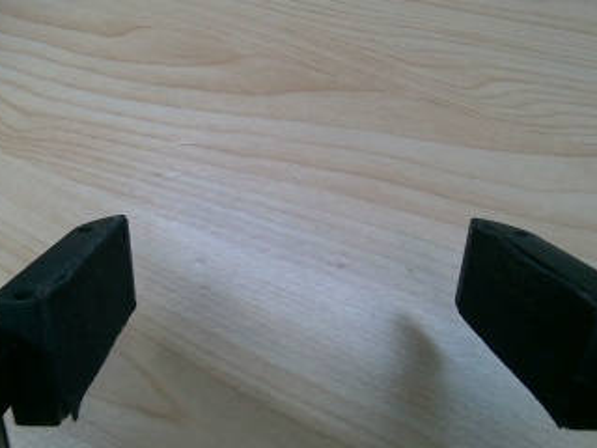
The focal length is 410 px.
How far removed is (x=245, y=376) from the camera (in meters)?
0.106

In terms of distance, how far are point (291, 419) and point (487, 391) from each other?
51 mm

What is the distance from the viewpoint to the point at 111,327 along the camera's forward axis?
7.9 centimetres

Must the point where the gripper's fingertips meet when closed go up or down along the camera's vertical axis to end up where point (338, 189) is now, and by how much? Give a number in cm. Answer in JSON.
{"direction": "up", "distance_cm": 1.8}

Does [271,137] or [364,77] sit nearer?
[271,137]

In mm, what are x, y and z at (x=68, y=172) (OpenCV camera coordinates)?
(-81, -18, 135)

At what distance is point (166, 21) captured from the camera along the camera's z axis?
18.3 cm

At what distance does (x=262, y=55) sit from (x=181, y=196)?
0.258 ft

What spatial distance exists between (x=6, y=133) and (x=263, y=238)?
4.20 inches

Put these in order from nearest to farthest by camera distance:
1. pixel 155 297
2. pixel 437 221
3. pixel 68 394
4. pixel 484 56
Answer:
pixel 68 394
pixel 155 297
pixel 437 221
pixel 484 56

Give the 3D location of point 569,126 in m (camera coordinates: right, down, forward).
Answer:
(0.102, -0.037, 0.162)

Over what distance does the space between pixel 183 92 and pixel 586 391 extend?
15.1cm

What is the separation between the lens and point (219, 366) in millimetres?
106

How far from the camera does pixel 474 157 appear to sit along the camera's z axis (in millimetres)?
150

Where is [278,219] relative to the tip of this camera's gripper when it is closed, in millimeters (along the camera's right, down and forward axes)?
(-5, -8, 18)

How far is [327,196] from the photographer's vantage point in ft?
0.450

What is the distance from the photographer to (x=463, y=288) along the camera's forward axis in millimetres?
99

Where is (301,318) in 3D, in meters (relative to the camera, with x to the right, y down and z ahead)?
(0.001, 0.027, 0.115)

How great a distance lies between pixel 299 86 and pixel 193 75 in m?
0.044

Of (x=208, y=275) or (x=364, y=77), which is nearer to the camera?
(x=208, y=275)

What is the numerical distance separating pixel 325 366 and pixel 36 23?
0.197 meters

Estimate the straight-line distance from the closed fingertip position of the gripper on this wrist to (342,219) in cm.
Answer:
2.6

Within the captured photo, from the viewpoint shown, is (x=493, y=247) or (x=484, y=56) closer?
(x=493, y=247)

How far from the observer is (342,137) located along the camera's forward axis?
15.1 centimetres

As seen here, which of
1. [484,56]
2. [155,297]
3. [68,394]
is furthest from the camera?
[484,56]

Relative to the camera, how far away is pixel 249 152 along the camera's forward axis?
0.145 m

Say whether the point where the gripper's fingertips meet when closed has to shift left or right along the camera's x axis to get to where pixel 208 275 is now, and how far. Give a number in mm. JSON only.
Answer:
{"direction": "left", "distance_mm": 26}
